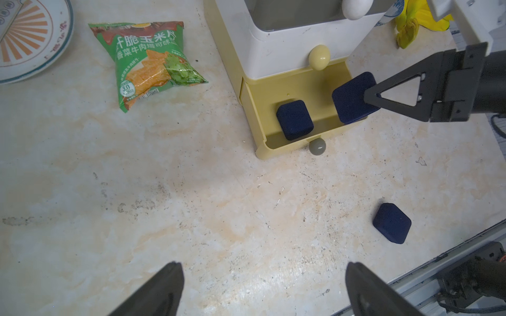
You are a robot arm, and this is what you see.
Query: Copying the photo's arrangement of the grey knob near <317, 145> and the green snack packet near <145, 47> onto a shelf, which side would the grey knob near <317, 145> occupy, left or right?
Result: Right
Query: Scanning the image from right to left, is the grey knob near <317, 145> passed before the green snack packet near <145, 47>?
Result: Yes
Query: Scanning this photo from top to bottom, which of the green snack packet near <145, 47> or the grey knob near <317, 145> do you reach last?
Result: The grey knob
